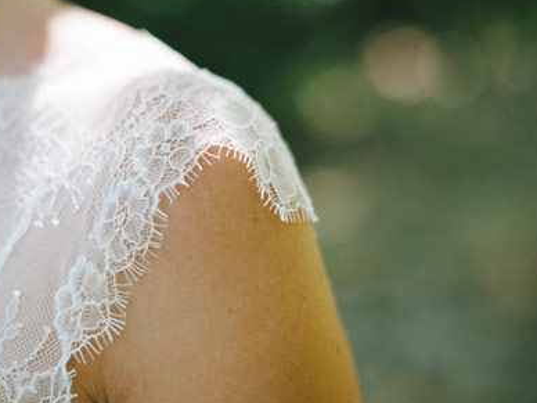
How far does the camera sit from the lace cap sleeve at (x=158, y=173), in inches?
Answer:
18.6 inches
